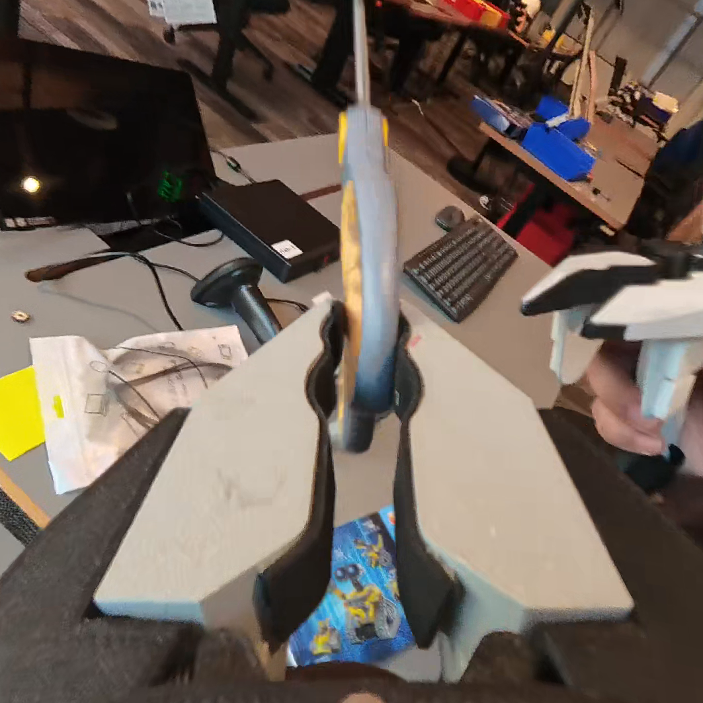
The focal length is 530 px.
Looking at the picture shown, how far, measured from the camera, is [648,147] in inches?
176.16

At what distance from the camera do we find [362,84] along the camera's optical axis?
361 millimetres

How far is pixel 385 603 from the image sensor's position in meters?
0.51

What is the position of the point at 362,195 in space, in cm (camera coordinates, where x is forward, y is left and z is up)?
(13.0, -0.3, 3.8)

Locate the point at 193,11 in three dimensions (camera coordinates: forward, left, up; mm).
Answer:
(2791, 798, 1749)

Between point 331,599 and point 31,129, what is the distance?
0.62m

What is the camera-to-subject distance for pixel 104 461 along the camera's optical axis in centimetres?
47.8

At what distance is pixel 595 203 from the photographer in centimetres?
221.1

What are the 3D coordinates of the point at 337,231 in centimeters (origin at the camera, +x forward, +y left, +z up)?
(90.5, 1.9, 20.2)

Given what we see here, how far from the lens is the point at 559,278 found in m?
0.21

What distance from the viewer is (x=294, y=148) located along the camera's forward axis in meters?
1.16

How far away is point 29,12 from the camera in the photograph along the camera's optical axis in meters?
2.70

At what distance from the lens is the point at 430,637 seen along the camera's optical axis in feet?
0.27
